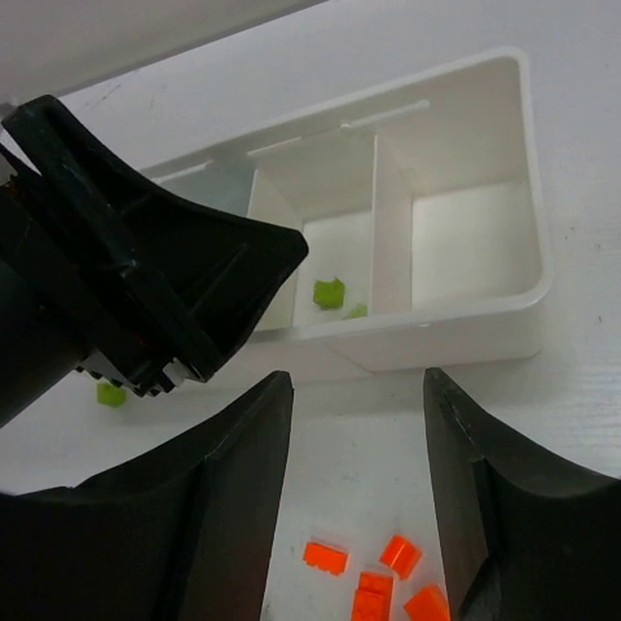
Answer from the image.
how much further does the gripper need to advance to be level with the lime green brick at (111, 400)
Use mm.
approximately 120 millimetres
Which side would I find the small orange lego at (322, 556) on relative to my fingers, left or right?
left
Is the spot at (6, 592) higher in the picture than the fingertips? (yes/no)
no
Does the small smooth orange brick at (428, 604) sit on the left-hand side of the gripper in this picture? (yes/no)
no
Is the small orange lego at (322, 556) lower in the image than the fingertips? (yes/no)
yes
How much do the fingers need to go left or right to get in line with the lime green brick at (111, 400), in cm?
left 19.7 centimetres
